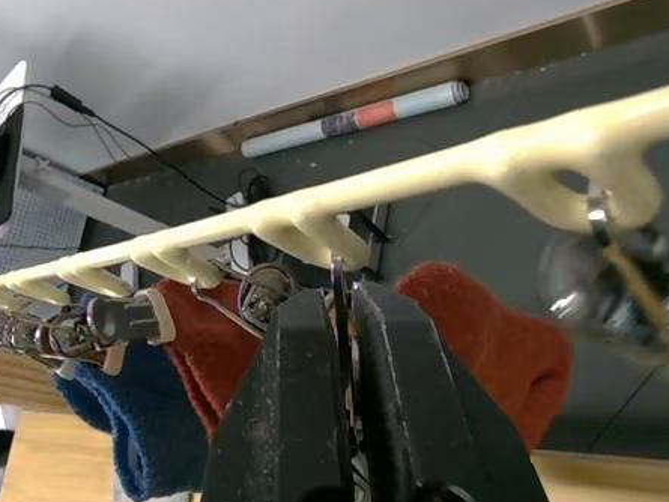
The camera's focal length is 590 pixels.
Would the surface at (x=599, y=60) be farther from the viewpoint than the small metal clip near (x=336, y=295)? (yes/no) Yes.
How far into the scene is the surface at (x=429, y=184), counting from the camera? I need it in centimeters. Approximately 9.7 centimeters.
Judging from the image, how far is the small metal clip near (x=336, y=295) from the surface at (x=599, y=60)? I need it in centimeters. Approximately 105.2 centimeters.
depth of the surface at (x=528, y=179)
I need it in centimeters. Approximately 9.0 centimeters.
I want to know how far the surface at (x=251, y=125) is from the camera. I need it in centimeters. Approximately 140.2 centimeters.
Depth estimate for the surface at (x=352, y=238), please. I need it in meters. Approximately 0.115 meters.
